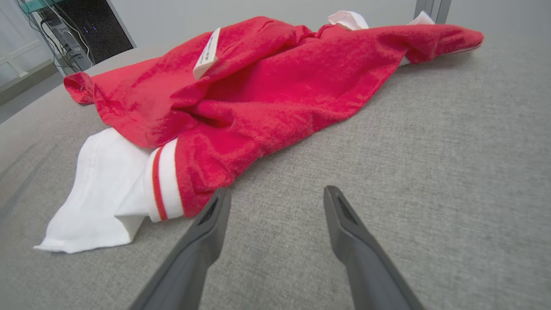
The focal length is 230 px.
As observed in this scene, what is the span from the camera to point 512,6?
435mm

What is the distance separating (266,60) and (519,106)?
17.0cm

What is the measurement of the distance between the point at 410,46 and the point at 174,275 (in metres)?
0.21

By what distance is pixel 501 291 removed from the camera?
0.265 feet

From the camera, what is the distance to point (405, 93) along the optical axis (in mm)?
174

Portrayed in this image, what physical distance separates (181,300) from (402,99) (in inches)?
7.11

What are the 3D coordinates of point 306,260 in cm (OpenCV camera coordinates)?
(1.5, 4.9, 10.4)

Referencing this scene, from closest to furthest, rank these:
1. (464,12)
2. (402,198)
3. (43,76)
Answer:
(402,198) → (464,12) → (43,76)

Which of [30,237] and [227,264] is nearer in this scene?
[227,264]

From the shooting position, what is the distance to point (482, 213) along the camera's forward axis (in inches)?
4.01

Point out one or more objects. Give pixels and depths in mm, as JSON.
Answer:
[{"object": "white sleeve", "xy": [111, 193], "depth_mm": 157}]

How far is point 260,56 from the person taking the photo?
16.8 cm

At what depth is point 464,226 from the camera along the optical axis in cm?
9.9

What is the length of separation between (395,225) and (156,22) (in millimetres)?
977

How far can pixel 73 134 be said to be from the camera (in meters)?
0.24

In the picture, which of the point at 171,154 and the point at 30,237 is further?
the point at 30,237

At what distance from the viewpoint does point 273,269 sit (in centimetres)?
10.5

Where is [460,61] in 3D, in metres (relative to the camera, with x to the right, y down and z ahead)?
(0.156, -0.079, 0.198)
